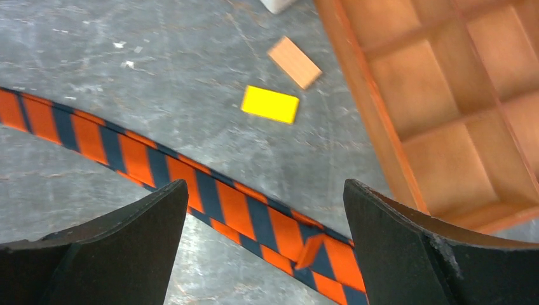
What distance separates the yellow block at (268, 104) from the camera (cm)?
26.2 cm
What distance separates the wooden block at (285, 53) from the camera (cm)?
26.3 cm
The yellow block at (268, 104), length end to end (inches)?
2.0 in
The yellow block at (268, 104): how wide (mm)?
25 mm
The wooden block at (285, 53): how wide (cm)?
2.5 cm
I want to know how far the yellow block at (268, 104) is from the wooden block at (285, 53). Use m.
0.052 m
